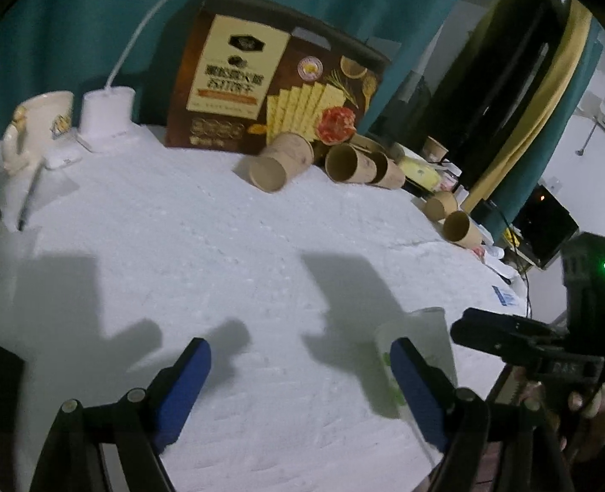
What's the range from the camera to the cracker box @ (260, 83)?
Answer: 12.9 inches
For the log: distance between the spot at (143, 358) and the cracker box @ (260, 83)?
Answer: 14.6 inches
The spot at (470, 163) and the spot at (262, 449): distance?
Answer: 50.3 inches
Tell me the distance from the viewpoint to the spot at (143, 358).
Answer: 5.4 inches
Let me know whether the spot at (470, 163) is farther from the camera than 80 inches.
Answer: nope
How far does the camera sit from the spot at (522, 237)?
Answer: 48.7 inches
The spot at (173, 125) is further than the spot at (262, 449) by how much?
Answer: 7.6 inches
